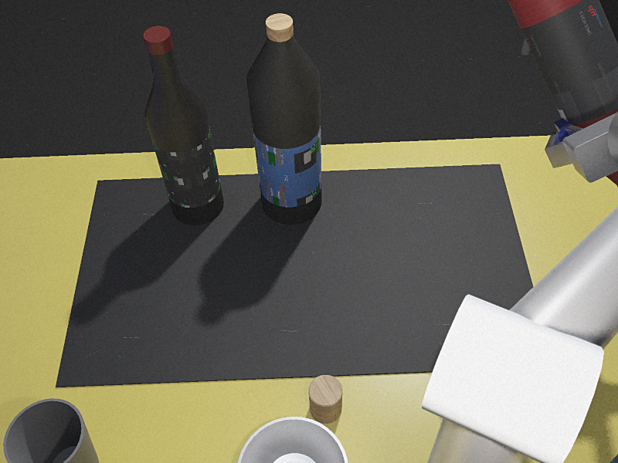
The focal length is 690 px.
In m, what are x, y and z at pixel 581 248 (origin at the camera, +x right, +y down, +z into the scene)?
(0.147, 0.009, 0.372)

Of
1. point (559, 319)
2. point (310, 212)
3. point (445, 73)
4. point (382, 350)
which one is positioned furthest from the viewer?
point (445, 73)

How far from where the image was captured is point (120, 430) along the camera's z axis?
0.810 metres

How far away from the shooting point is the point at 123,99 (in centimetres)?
214.7

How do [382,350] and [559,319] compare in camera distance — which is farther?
[382,350]

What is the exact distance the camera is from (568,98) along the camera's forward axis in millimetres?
693

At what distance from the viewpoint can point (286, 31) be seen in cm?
76.0

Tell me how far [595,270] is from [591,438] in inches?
20.58

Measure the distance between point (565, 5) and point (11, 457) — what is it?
27.63 inches

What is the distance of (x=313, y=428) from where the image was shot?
772 mm

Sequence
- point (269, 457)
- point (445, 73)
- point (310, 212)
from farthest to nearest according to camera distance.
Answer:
point (445, 73) → point (310, 212) → point (269, 457)

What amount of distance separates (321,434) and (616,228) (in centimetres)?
47.8

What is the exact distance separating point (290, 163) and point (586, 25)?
38.3 cm

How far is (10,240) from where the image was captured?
0.984 m

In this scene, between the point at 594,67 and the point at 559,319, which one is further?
the point at 594,67

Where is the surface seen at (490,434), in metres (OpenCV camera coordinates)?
(0.081, 0.091, 0.309)

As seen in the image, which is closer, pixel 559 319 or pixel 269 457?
pixel 559 319

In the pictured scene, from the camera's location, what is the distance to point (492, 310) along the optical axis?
31.8 cm

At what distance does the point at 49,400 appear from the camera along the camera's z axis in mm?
726

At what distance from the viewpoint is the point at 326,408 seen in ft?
2.533

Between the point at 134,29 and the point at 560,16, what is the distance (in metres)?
1.958

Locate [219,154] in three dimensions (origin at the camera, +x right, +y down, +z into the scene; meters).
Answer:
(-0.140, -0.120, 1.076)

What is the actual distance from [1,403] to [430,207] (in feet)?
2.037
